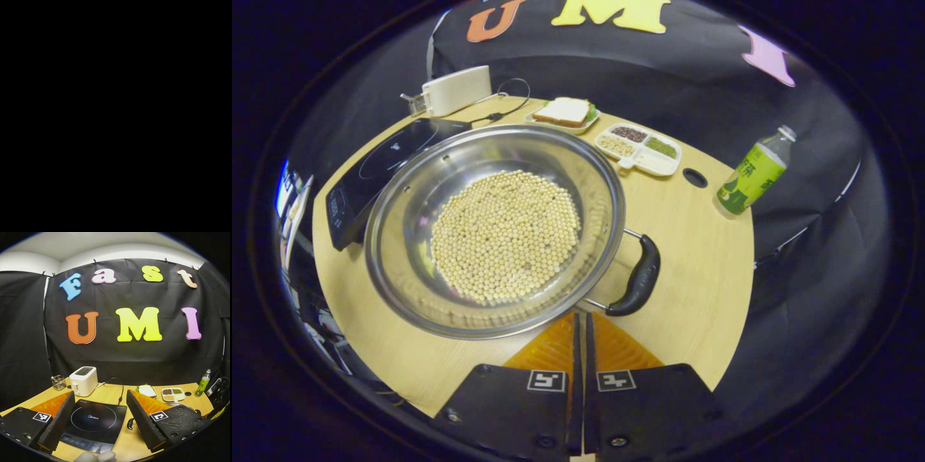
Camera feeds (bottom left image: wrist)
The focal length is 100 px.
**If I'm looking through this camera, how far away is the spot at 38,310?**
74.5 centimeters

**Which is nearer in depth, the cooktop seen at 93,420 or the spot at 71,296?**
the cooktop seen at 93,420

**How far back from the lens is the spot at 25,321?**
63.5 centimeters

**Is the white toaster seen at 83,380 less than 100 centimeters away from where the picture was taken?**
yes

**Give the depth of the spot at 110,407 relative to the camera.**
43.0 centimeters

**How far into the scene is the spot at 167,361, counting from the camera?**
75.1 centimeters

